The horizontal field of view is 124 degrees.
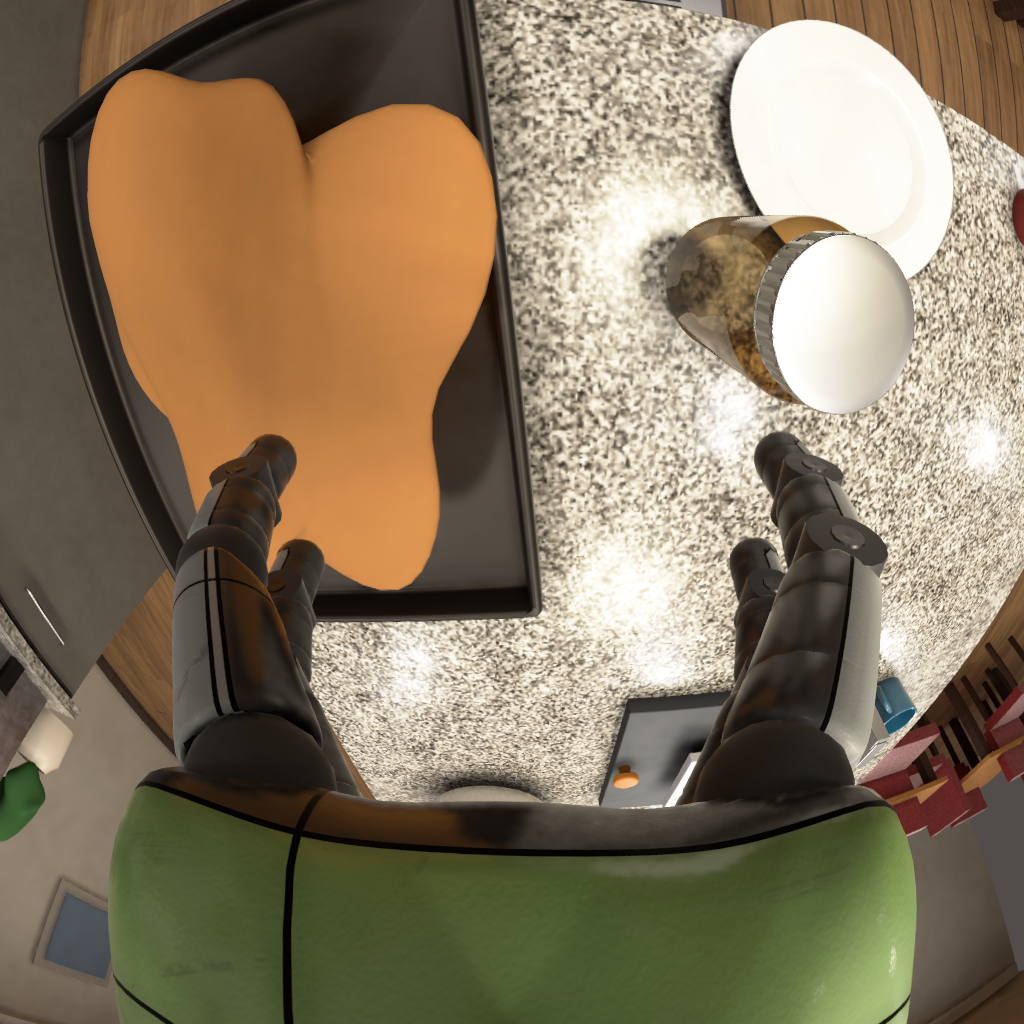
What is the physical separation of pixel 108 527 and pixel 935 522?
232.0 cm

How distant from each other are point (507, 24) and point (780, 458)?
39.6 cm

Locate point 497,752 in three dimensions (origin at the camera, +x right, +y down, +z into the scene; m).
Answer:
(-0.025, 0.413, 0.742)

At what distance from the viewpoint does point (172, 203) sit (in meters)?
0.189

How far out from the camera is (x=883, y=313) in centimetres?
18.5

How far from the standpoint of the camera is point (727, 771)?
0.041m

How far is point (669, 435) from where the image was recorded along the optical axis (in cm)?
42.4

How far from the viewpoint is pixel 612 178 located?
30.4 cm

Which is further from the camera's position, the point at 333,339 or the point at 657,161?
the point at 657,161

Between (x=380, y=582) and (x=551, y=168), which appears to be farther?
(x=380, y=582)

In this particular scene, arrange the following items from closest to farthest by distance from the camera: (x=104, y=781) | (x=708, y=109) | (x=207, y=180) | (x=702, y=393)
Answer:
(x=207, y=180) < (x=708, y=109) < (x=702, y=393) < (x=104, y=781)

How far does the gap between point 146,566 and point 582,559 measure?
1961mm

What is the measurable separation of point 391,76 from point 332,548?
0.391 m

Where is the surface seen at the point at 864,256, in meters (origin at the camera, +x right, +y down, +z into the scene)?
(0.181, -0.131, 0.170)

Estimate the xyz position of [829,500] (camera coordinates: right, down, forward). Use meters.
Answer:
(0.065, -0.002, 0.082)

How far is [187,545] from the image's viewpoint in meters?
0.073

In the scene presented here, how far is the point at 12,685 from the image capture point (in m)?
0.829

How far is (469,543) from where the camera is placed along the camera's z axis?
48.9 centimetres

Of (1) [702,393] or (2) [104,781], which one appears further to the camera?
(2) [104,781]

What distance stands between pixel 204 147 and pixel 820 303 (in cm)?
35.3

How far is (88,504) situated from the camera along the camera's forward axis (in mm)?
1257

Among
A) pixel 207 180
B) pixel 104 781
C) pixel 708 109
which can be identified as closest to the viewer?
pixel 207 180

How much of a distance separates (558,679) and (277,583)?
55.6 cm
